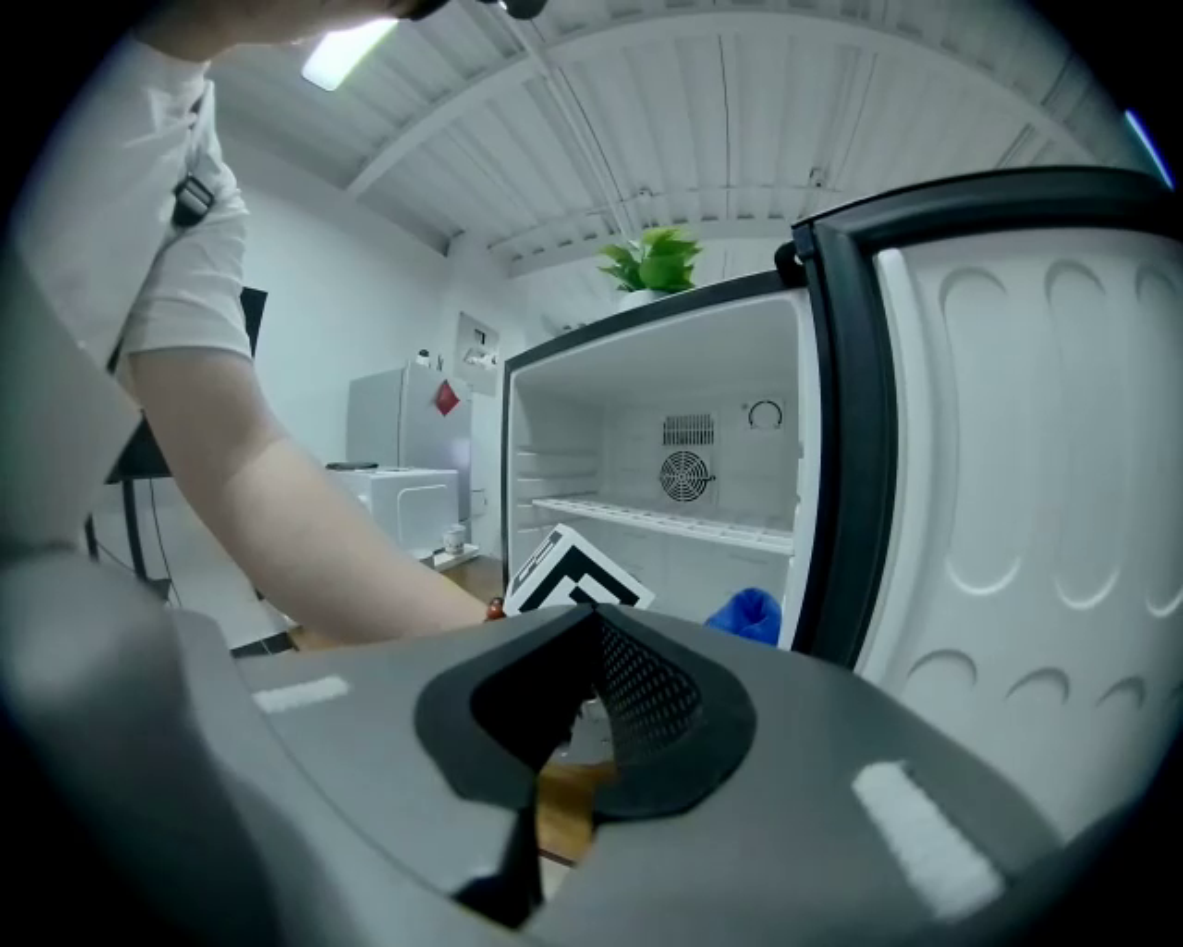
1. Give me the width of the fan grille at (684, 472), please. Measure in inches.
roughly 3.1 inches
